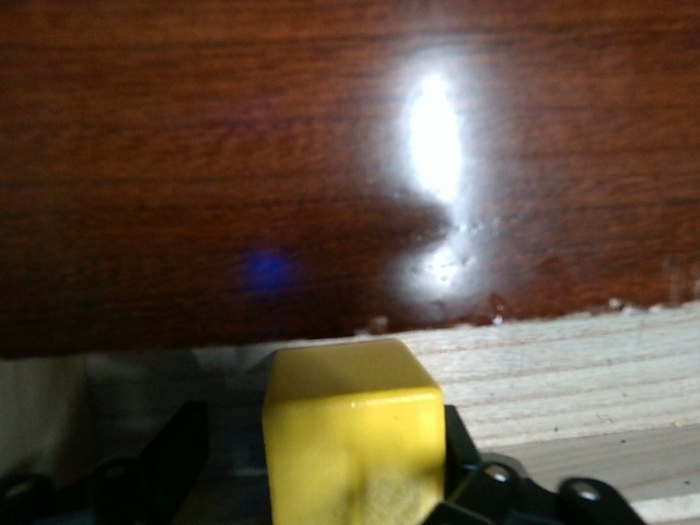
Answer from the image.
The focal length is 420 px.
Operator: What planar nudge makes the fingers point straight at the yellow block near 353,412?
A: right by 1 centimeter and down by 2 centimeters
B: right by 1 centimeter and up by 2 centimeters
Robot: B: right by 1 centimeter and up by 2 centimeters
